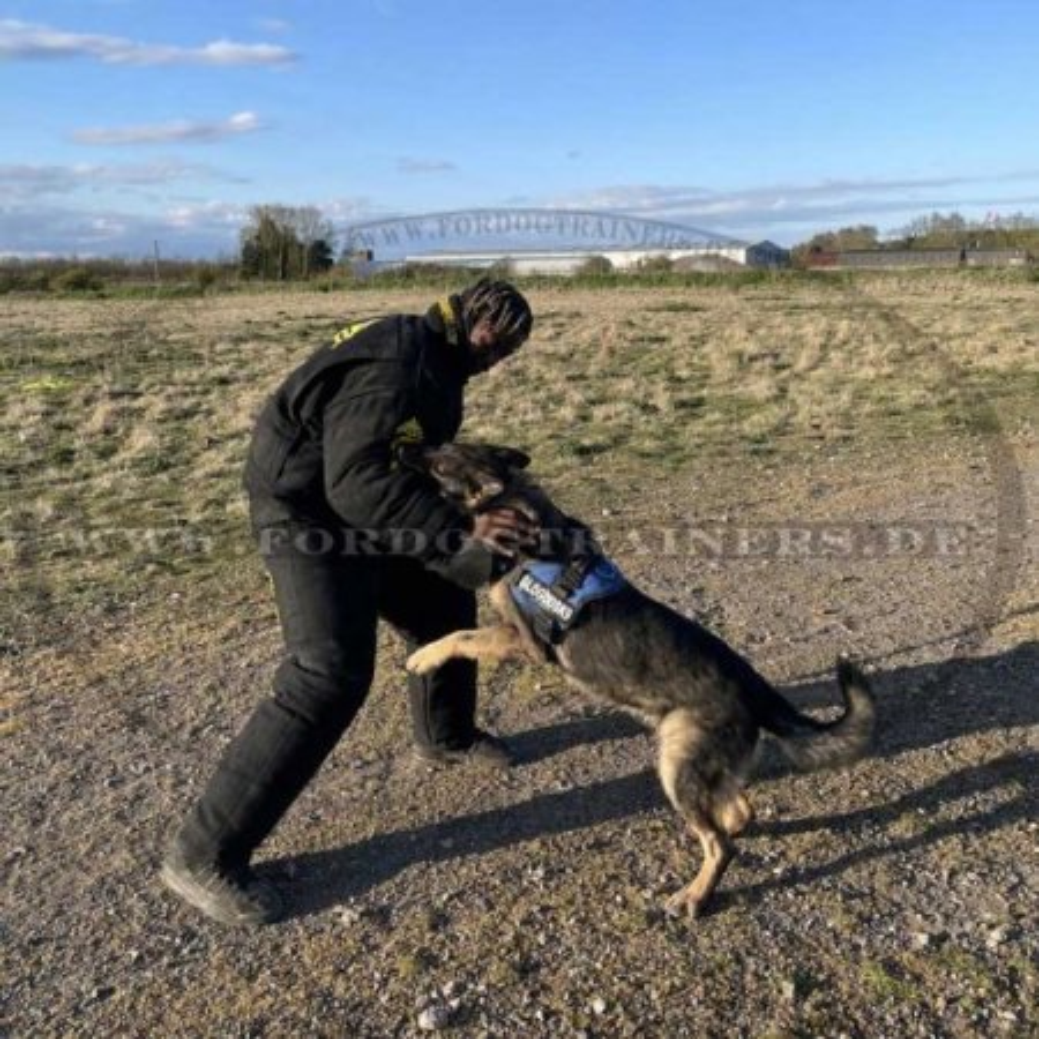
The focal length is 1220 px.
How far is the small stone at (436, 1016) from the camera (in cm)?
330.5
